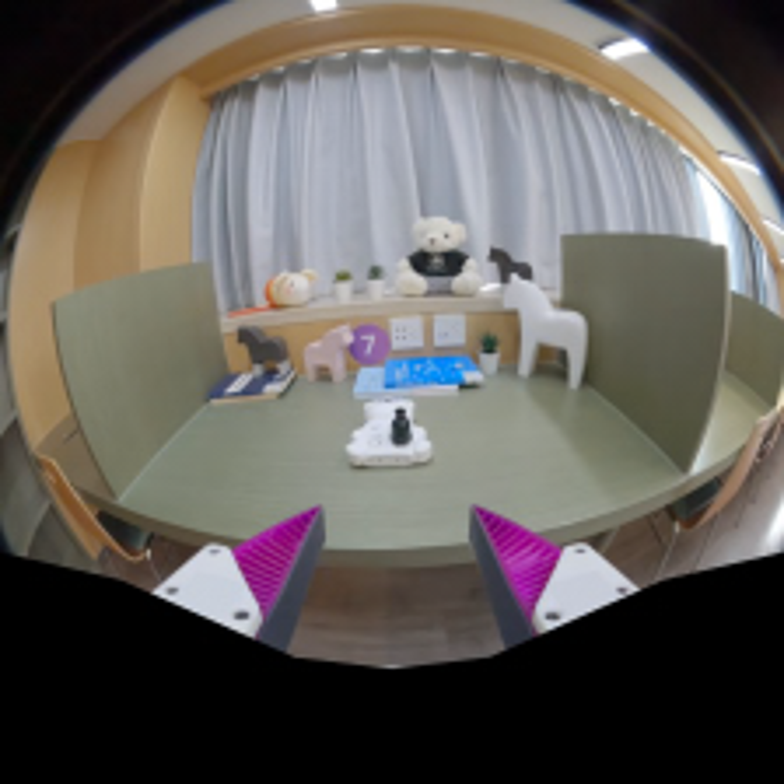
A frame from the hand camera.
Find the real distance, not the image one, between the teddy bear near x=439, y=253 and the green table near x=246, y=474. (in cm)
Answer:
I'd say 74.4 cm.
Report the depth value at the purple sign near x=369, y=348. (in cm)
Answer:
Approximately 84.5 cm.
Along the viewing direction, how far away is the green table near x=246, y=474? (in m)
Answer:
Around 0.465 m.
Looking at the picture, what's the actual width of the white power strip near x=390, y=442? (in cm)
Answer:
I'd put it at 11.9 cm.
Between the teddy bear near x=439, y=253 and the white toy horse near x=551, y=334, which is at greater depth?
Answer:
That's the teddy bear.
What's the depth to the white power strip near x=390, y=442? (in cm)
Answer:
Roughly 47.6 cm.
